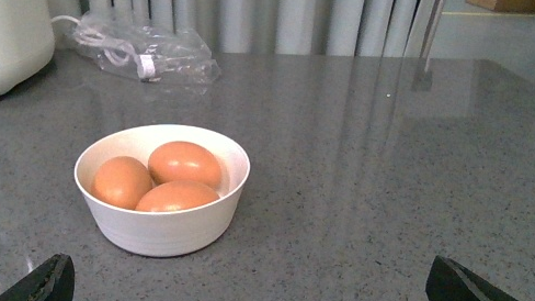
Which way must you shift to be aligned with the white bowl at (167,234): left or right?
left
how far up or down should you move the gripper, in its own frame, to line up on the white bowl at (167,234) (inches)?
down by 3.6
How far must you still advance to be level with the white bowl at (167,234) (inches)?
5.1
